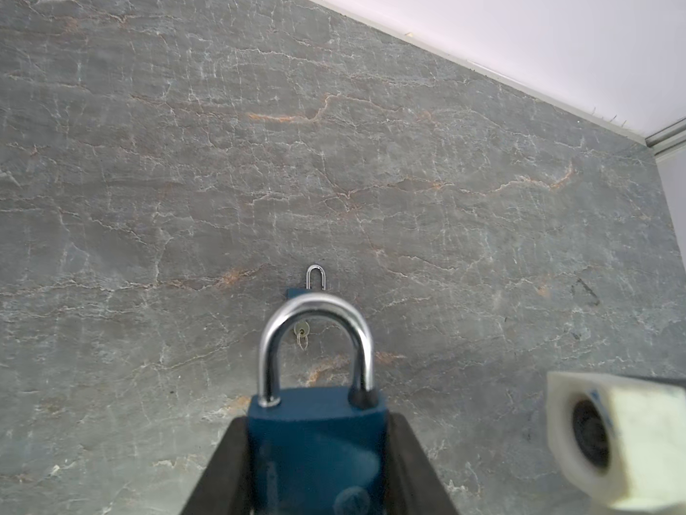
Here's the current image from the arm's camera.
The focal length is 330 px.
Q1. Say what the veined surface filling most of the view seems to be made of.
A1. Stone or stone-look tile

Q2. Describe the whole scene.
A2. A gripper at the bottom of the view holds a blue padlock above a grey surface with white and rusty-orange veins. Behind it, partly hidden, are another blue padlock with a silver shackle and what look like small keys. A white block-like object with a dark round opening sits at the lower right, and a plain white surface borders the top right.

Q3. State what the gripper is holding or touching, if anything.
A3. The gripper is holding a blue padlock with a shiny silver shackle.

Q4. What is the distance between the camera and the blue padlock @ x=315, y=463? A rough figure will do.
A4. 77 millimeters

